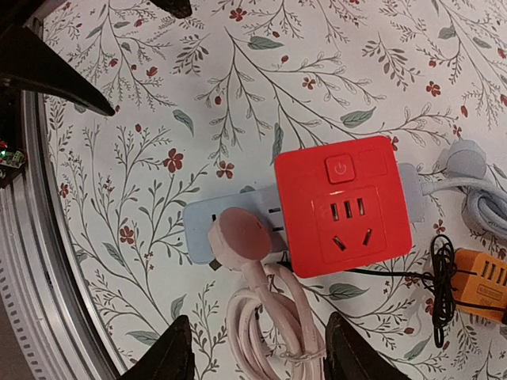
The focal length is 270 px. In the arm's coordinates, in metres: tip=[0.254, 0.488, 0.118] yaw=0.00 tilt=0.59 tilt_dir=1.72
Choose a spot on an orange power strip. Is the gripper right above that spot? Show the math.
Orange power strip: pixel (479, 280)
Going straight down, the gripper lands at: (266, 299)
Offset right in the picture ≈ 0.166 m
Offset up in the picture ≈ -0.014 m (as if seen from straight overhead; perspective puts the point's pixel above the landing spot)
Picture right, in the arm's axes = (cos(yaw), sin(yaw)) = (cos(0.00), sin(0.00)) = (1.000, 0.000)
Picture up, in the arm's axes = (-sin(yaw), cos(yaw)) = (0.000, 1.000)
Move = offset right × picture right + offset up × picture up = 0.166 × (1.000, 0.000) + (-0.014) × (0.000, 1.000) = (0.166, -0.014) m
Goal = tip + move = (0.254, 0.488) + (0.166, -0.014) = (0.420, 0.474) m
Length of the move = √(0.166² + (-0.014)²) = 0.167 m
Lined up (within 0.02 m)? 0.167 ≥ 0.02, so no
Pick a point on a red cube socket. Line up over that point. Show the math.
Red cube socket: pixel (344, 207)
Going straight down, the gripper lands at: (266, 299)
Offset right in the picture ≈ 0.038 m
Offset up in the picture ≈ 0.046 m
Picture right, in the arm's axes = (cos(yaw), sin(yaw)) = (cos(0.00), sin(0.00)) = (1.000, 0.000)
Picture up, in the arm's axes = (-sin(yaw), cos(yaw)) = (0.000, 1.000)
Move = offset right × picture right + offset up × picture up = 0.038 × (1.000, 0.000) + 0.046 × (0.000, 1.000) = (0.038, 0.046) m
Goal = tip + move = (0.254, 0.488) + (0.038, 0.046) = (0.292, 0.534) m
Length of the move = √(0.038² + 0.046²) = 0.060 m
Lined up already (within 0.02 m)? 0.060 ≥ 0.02, so no
